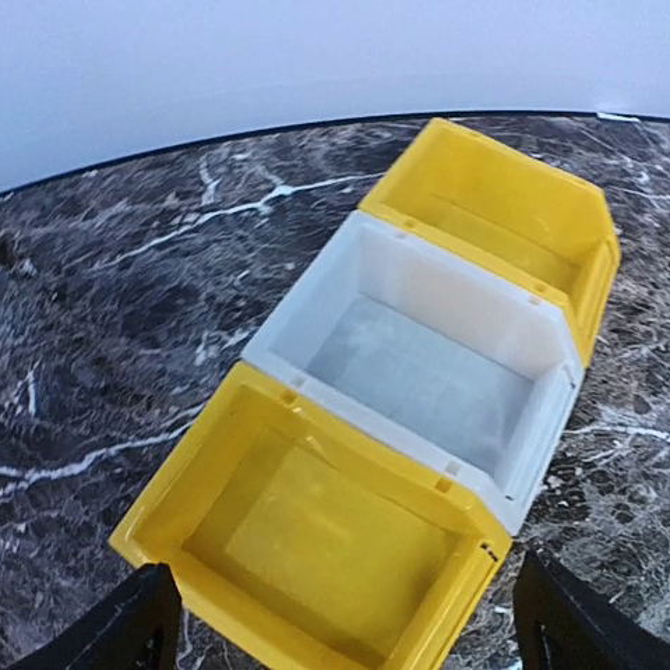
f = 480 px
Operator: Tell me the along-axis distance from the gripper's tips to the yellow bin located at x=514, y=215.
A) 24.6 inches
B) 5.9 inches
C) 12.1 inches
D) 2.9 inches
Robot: C
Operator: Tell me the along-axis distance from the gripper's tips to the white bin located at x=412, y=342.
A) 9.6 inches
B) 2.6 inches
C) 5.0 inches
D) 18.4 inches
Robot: A
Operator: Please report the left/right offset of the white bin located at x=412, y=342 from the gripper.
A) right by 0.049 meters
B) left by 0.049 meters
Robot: A
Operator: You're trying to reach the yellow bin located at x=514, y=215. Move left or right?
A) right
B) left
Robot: A
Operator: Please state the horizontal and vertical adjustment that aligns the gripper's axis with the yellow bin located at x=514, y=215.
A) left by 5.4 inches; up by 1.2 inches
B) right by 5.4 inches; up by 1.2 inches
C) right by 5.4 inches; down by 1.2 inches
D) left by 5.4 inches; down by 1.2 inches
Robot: B
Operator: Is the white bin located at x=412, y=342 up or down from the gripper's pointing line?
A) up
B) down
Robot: B
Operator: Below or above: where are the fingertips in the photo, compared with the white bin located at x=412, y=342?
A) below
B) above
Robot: A
